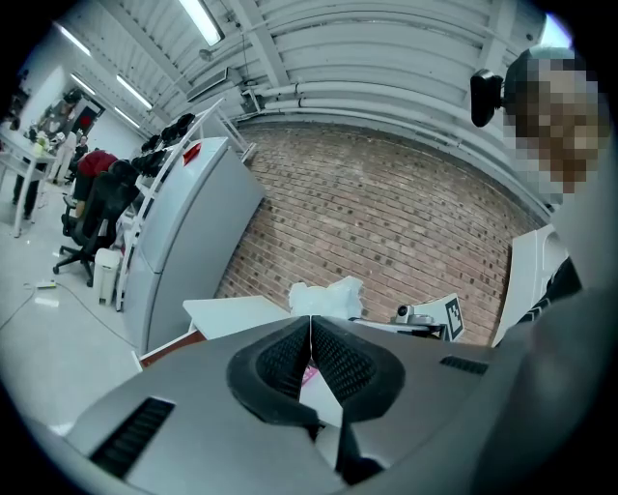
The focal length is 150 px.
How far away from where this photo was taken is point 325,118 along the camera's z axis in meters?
1.41

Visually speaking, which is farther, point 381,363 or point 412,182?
point 412,182

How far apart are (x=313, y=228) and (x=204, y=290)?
0.97 metres

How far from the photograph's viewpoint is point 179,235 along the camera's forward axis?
2.158 ft

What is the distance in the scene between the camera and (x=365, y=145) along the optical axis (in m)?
1.18

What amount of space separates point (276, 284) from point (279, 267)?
0.13 metres

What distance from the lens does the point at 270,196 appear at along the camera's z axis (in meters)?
1.26

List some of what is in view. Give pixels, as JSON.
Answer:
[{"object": "crumpled paper", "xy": [326, 295]}]

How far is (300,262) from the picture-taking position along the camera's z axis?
3.453ft

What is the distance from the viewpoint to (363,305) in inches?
34.76

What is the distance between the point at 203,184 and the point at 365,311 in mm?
1254

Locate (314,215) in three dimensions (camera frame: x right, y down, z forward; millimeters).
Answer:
(37, -243, 1120)

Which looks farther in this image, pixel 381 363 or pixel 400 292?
pixel 400 292

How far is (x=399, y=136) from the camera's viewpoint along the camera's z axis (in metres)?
1.13

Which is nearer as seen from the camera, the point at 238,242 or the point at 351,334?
the point at 351,334

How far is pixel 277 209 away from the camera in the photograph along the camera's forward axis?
1.21 metres

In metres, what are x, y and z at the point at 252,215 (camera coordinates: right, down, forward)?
(-0.478, -0.262, 1.164)

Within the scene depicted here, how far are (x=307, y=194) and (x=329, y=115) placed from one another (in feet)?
3.95
